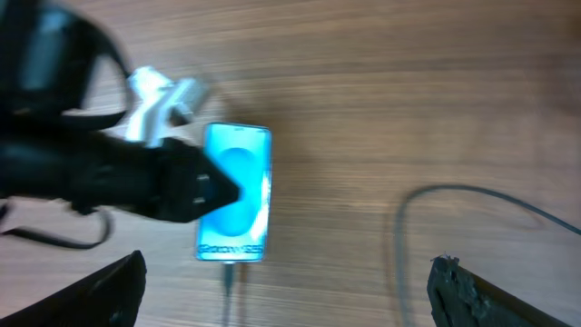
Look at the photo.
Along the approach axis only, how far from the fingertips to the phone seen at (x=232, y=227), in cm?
18.0 centimeters.
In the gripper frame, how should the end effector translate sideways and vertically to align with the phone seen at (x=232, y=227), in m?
Left: 0.058 meters, then down: 0.118 meters.
